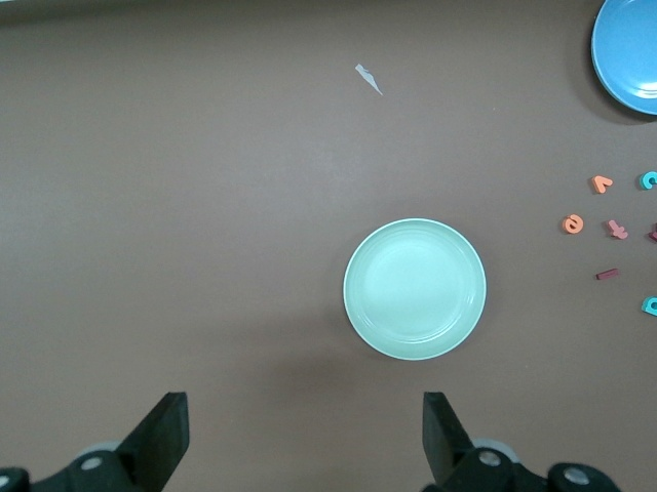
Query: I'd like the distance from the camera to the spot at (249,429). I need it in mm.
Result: About 584 millimetres
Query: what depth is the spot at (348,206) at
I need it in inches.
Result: About 22 inches
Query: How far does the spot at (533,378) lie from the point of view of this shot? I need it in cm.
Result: About 58 centimetres
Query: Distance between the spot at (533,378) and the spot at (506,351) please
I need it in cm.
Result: About 6 centimetres
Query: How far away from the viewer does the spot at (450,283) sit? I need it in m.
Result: About 0.57 metres
